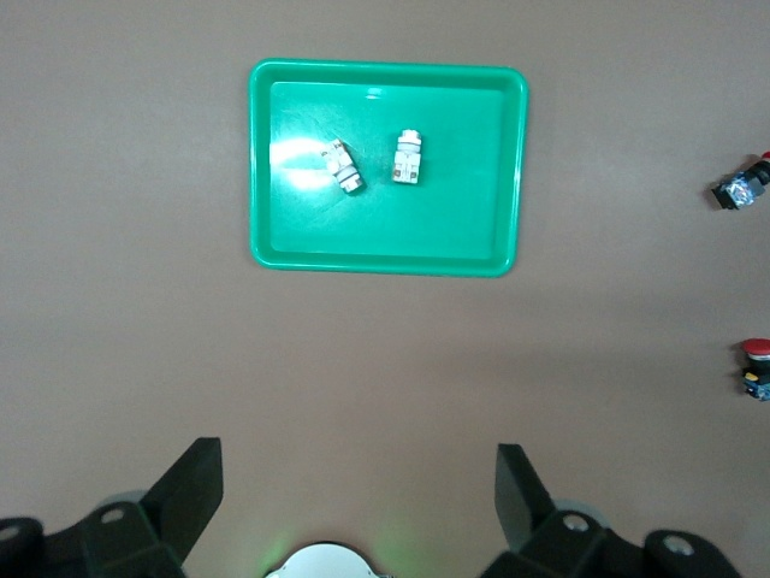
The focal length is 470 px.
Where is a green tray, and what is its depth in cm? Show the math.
Pixel: (450, 223)
Edges: (250, 163), (520, 172)
Apparent size = sqrt((520 - 250)**2 + (172 - 163)**2) = 270 px
Physical size ~ 33.7 cm
Distance = focal length * physical size / apparent size = 470 * 33.7 / 270 = 58.7 cm
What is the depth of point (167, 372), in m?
0.64
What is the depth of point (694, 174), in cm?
60.2
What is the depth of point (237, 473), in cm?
67.3
